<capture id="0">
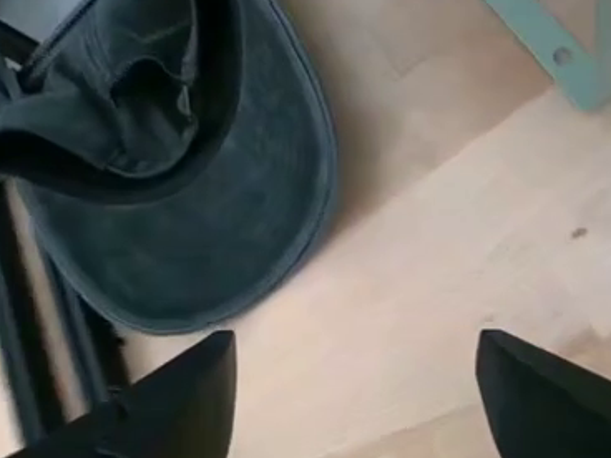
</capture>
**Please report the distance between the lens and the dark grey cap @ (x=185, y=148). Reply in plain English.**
It's about 28 cm away.

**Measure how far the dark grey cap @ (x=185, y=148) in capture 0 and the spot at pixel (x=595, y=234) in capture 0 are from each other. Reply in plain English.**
Close to 19 cm.

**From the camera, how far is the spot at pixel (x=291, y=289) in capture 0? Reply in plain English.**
Roughly 26 cm from the viewpoint.

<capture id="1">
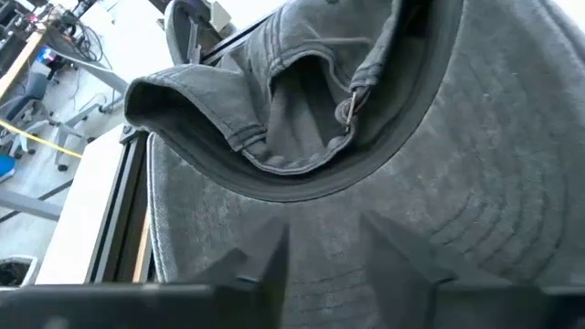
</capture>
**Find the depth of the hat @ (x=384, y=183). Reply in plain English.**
Looks like 11 cm.

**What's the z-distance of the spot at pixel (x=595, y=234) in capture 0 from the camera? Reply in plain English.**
20 cm.

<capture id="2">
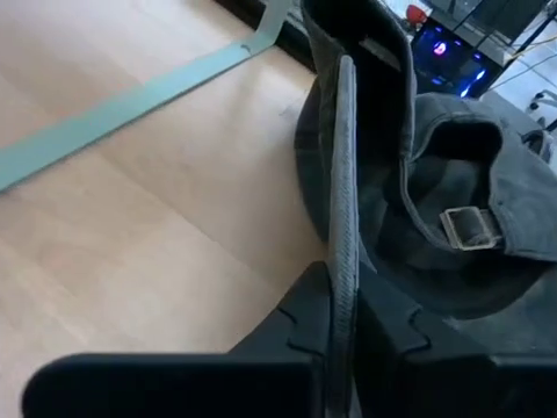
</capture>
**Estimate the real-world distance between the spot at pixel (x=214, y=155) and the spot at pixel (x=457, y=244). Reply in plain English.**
Roughly 12 cm.

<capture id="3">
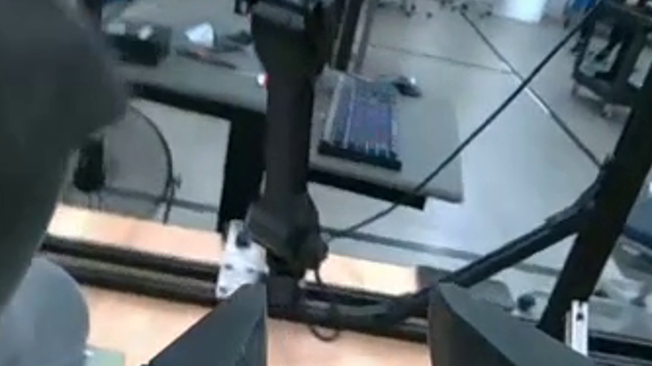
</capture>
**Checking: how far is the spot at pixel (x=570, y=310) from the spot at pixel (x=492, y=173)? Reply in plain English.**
About 298 cm, straight-line.

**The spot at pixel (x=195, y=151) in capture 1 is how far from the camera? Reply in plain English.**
Somewhere near 13 cm.

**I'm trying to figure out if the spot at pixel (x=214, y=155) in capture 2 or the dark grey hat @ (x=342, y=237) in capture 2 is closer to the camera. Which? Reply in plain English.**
The dark grey hat @ (x=342, y=237) in capture 2 is nearer.

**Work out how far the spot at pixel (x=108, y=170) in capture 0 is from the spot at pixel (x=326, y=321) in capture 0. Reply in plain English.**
About 14 cm apart.

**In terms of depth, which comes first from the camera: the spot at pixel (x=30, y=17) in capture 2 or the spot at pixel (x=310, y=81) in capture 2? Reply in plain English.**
The spot at pixel (x=30, y=17) in capture 2 is nearer the lens.

